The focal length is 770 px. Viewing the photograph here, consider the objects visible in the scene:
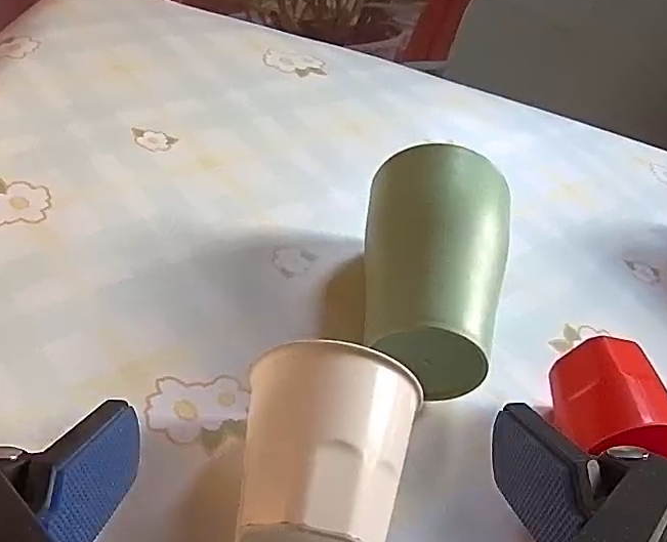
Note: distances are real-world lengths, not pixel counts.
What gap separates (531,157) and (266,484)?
34.3 centimetres

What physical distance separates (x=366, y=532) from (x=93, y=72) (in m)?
0.34

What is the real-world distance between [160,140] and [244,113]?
0.205 feet

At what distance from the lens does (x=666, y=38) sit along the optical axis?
1.41 meters

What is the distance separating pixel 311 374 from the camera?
0.25 meters

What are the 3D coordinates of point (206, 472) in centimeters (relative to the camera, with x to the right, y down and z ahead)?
(-4.7, 7.5, 27.4)

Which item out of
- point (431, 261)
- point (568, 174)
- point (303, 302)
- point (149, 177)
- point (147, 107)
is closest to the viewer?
point (431, 261)

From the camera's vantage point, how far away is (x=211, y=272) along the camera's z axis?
0.35 meters

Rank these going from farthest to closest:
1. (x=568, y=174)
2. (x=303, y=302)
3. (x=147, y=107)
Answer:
(x=568, y=174)
(x=147, y=107)
(x=303, y=302)

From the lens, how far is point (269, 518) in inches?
8.83

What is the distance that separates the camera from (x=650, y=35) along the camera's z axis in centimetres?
141.3

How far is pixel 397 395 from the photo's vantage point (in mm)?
255

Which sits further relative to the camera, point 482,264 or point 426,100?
point 426,100

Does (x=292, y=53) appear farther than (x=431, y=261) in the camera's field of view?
Yes

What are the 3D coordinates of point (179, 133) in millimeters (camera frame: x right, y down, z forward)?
(-86, -76, 417)

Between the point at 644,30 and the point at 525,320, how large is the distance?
4.139ft

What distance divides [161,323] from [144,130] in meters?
0.14

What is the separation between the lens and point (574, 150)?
1.740 feet

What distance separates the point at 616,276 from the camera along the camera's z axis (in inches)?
16.94

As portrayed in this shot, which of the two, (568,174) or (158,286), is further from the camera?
(568,174)

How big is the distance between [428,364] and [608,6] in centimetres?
131.3

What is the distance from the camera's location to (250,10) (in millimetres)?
956

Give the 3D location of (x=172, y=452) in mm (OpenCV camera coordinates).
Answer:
(-60, 68, 276)
